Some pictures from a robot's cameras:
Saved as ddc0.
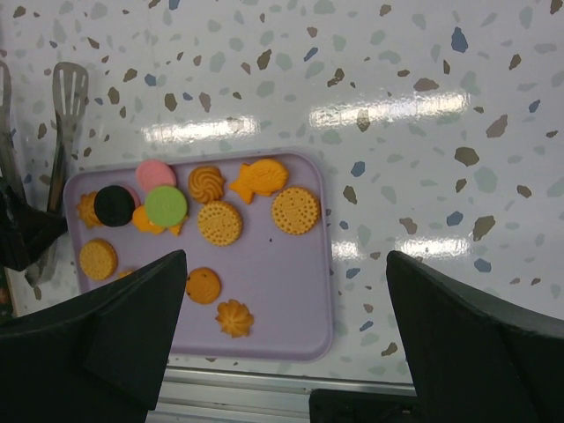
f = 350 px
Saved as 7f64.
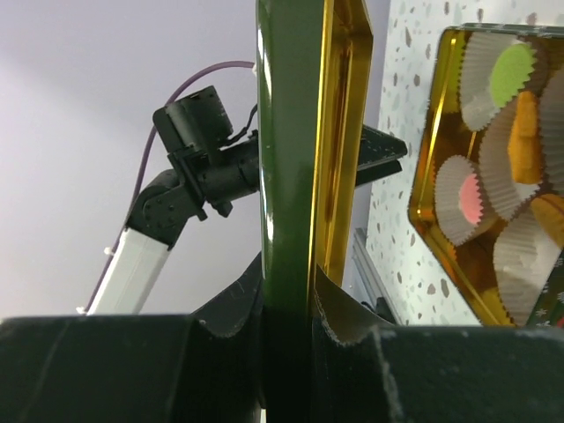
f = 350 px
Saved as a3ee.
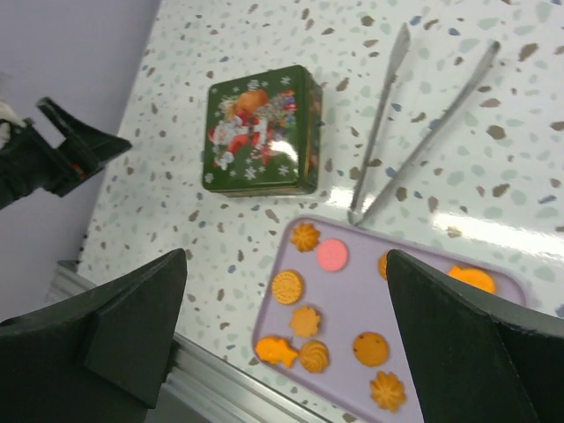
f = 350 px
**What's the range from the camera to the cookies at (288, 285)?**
Roughly 0.485 meters from the viewpoint.

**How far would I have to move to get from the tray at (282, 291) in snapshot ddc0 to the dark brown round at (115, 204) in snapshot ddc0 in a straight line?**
That's roughly 0.205 meters.

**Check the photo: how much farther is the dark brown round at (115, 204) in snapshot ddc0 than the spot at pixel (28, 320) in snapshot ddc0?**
0.301 meters.

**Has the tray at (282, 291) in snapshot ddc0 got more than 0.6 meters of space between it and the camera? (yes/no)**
no

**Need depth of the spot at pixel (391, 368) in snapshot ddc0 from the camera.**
The camera is 0.355 meters from the spot at pixel (391, 368) in snapshot ddc0.

